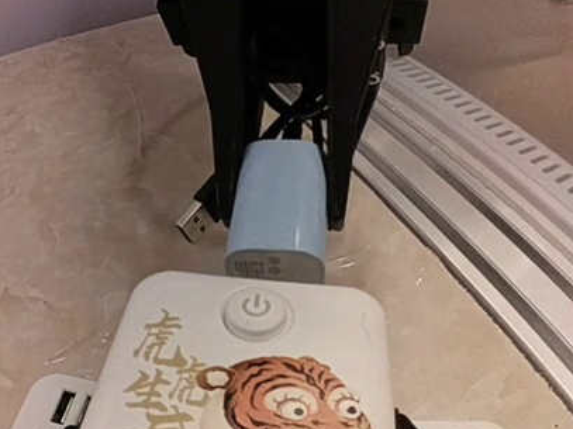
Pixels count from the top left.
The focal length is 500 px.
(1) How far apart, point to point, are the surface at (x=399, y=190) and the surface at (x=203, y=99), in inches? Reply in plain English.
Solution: The surface at (x=203, y=99) lies at a distance from the surface at (x=399, y=190) of about 6.7in.
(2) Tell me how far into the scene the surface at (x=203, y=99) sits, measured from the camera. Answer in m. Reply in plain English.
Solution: The z-distance from the camera to the surface at (x=203, y=99) is 0.362m.
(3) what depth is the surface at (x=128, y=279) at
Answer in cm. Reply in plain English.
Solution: From the viewpoint of this photo, the surface at (x=128, y=279) is 22.7cm away.
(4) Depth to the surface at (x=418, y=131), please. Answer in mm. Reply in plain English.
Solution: The camera is separated from the surface at (x=418, y=131) by 317mm.
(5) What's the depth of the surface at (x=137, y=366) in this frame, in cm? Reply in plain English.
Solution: In camera coordinates, the surface at (x=137, y=366) has a depth of 8.6cm.
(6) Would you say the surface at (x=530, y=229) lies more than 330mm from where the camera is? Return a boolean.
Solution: false
